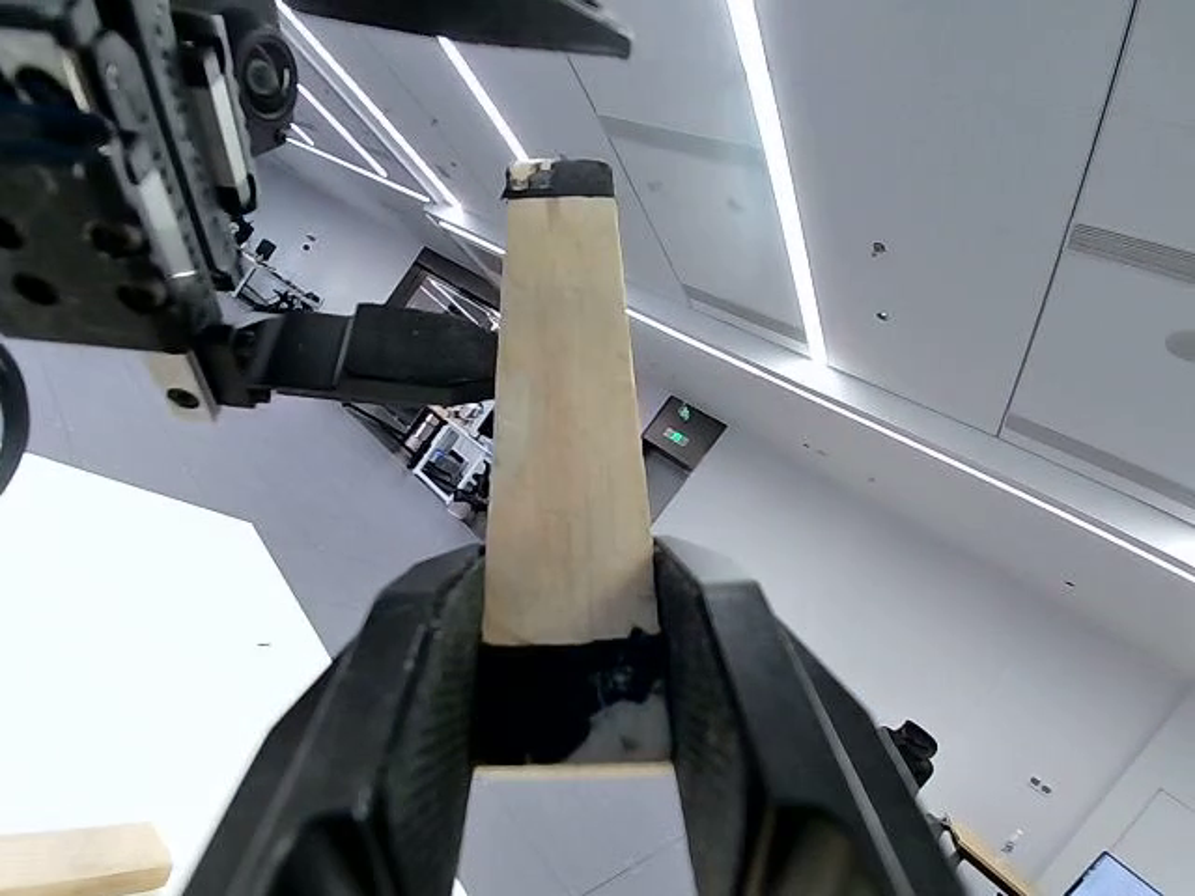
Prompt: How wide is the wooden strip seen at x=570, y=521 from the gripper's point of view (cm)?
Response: Best guess: 3 centimetres.

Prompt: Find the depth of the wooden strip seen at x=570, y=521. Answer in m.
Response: Depth: 0.10 metres.

